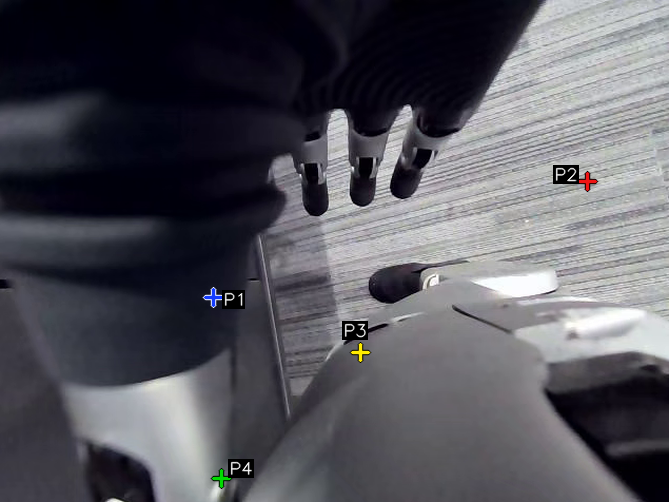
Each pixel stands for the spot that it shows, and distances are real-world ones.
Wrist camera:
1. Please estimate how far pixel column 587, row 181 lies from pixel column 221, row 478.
25.7 in
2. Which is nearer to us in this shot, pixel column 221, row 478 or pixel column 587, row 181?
pixel column 221, row 478
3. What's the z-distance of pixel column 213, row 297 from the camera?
2.7 in
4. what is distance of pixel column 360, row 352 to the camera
5.4 in
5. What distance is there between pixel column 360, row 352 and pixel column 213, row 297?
3.3 in
